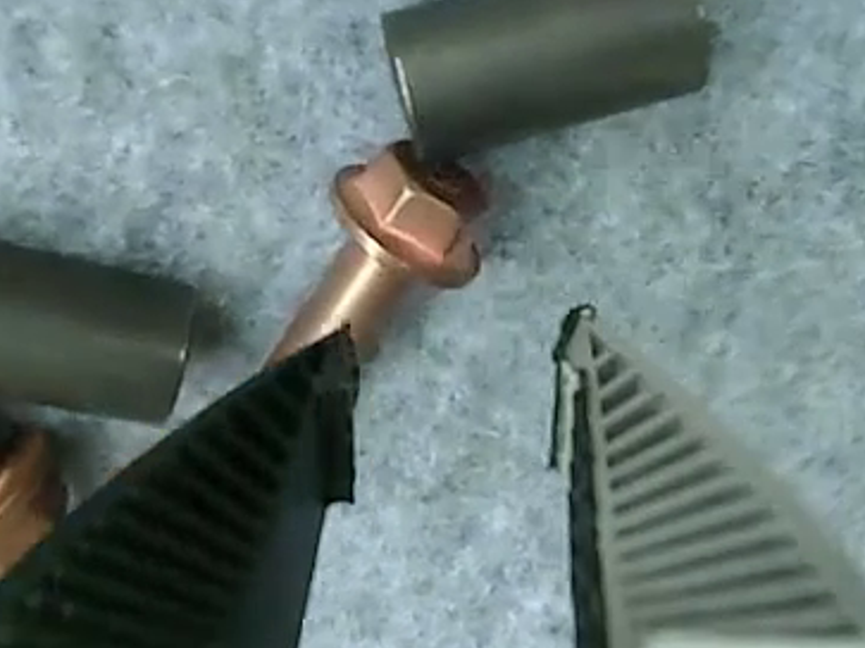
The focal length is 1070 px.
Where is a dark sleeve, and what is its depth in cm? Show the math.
Position in the image: (549, 48)
Opposite edges: (400, 93), (702, 6)
Size in the image = √((702 - 400)² + (93 - 6)²) = 314 px
True size ≈ 3.4 cm
Depth = focal length · true size / size in the image = 1070 · 3.4 / 314 = 11.6 cm
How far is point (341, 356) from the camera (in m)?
0.121
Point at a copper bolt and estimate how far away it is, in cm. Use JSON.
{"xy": [399, 227], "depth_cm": 12.2}
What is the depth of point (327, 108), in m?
0.131
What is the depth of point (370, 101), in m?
0.131
